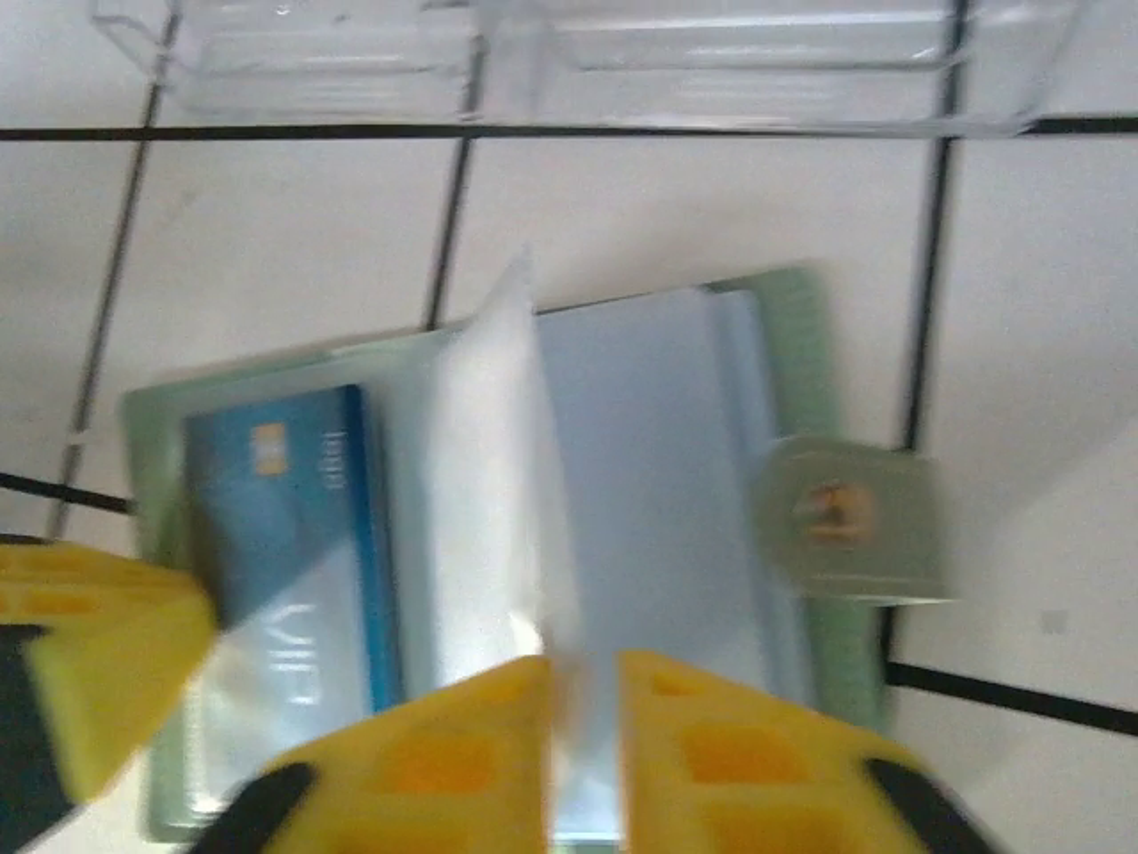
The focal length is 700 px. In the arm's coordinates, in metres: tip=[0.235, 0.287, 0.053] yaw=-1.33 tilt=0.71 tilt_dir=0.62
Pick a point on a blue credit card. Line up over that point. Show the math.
Blue credit card: at (281, 472)
Going straight down, the gripper lands at: (651, 655)
Error right in the picture ~ -0.078 m
Error up in the picture ~ 0.038 m
Picture right, in the arm's axes = (cos(yaw), sin(yaw)) = (cos(-1.33), sin(-1.33)) = (0.238, -0.971)
Picture up, in the arm's axes = (-sin(yaw), cos(yaw)) = (0.971, 0.238)
Move = error right * picture right + error up * picture up = -0.078 * (0.238, -0.971) + 0.038 * (0.971, 0.238) = (0.018, 0.085) m
Target = tip + move = (0.235, 0.287) + (0.018, 0.085) = (0.253, 0.372) m
Length of the move = sqrt(0.018**2 + 0.085**2) = 0.087 m
Already lined up (within 0.02 m)? 0.087 >= 0.02, so no
